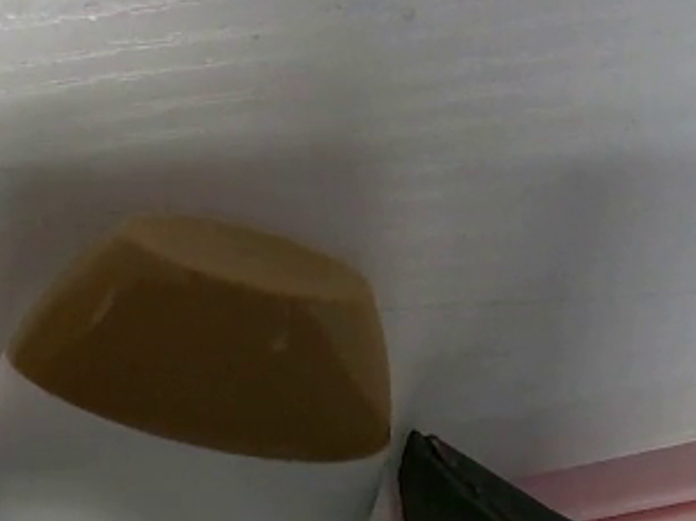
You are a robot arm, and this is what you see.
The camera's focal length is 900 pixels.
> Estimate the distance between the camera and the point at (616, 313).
141 mm.
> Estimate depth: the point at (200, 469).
119 mm.
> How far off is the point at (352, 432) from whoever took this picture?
127 mm.
